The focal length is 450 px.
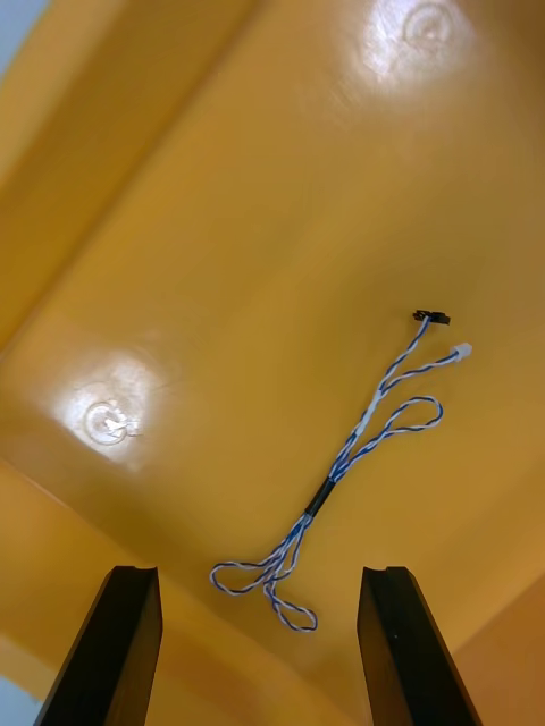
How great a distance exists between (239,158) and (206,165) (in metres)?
0.014

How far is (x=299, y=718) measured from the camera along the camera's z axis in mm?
217

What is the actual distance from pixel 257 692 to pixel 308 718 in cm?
3.4

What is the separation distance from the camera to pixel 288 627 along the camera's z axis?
0.745 ft

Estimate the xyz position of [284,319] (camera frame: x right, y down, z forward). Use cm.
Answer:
(0.9, -1.9, 19.5)

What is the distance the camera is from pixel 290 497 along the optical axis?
8.35 inches

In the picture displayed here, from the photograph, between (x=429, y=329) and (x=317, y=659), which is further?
(x=317, y=659)

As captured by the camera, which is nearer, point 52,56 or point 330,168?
point 52,56

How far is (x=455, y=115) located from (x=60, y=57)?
0.471ft

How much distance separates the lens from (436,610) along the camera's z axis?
224 mm

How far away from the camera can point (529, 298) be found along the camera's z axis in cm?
18.9

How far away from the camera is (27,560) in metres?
0.187

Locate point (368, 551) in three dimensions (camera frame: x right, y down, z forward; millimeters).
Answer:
(51, 92, 217)

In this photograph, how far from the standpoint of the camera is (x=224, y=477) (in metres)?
0.211

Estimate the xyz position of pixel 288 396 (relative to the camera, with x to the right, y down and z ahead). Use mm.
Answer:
(12, 15, 202)

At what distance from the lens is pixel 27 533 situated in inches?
7.72

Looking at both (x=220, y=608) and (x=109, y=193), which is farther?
(x=220, y=608)

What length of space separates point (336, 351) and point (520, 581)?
0.149 metres

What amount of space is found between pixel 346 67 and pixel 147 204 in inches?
3.79

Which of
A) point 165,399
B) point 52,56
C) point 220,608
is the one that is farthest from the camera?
point 220,608

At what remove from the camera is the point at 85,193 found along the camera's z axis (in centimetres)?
17.1

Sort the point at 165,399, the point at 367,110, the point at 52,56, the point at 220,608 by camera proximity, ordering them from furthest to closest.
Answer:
the point at 220,608 → the point at 165,399 → the point at 367,110 → the point at 52,56

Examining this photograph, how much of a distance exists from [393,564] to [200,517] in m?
0.097
